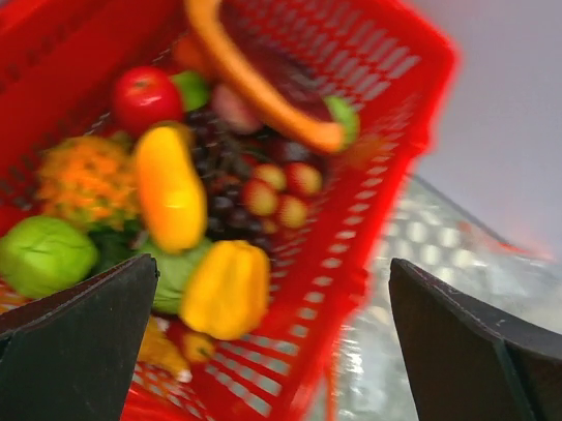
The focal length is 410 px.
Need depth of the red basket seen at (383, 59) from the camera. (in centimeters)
47.2 centimetres
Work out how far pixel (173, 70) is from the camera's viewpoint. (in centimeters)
53.3 centimetres
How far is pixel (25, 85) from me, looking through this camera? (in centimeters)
31.8 centimetres
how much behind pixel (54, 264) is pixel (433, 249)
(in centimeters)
26.9 centimetres
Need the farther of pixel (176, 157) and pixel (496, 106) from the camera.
pixel (496, 106)
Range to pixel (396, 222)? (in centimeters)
56.7 centimetres
